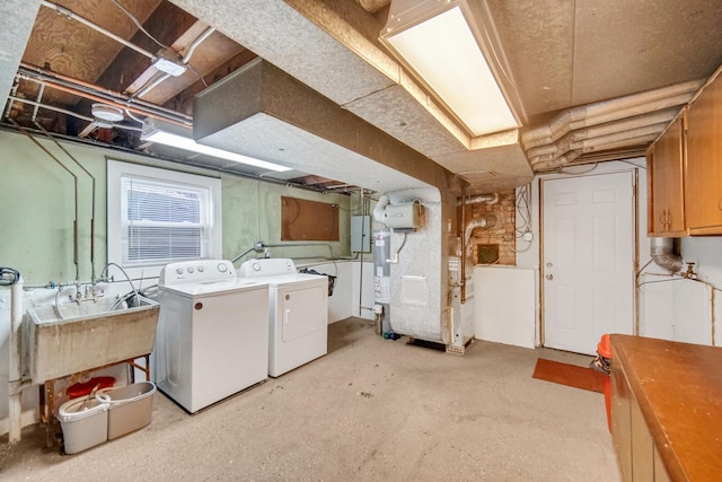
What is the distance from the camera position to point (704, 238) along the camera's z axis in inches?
91.0

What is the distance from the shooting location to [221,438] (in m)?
2.05

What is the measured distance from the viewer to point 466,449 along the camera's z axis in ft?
6.37

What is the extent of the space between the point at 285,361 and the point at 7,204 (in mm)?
2550

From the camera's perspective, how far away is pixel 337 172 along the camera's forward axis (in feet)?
8.33

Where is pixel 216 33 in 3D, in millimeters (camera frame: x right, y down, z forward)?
(-700, -1002, 1400)

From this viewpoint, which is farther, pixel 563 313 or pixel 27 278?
pixel 563 313

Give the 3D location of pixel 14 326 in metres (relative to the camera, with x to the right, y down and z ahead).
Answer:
(-2.36, 0.58, 1.97)

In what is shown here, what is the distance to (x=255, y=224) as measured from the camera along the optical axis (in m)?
3.85

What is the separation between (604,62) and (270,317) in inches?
125

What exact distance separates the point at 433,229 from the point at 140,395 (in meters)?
3.10

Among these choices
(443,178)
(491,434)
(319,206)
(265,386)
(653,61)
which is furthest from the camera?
(319,206)

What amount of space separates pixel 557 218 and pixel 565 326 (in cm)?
137

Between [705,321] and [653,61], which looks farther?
[705,321]

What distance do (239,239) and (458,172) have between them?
2.72 m

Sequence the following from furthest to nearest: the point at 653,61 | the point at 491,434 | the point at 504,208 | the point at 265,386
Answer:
the point at 504,208, the point at 265,386, the point at 491,434, the point at 653,61

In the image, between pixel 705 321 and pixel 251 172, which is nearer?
pixel 705 321

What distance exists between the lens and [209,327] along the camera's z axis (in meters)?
2.40

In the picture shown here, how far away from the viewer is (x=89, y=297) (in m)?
2.37

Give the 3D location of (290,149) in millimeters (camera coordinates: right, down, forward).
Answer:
(-473, -613, 1946)

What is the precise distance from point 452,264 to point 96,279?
11.9ft

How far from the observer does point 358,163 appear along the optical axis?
2.28 m

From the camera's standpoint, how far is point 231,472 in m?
1.75
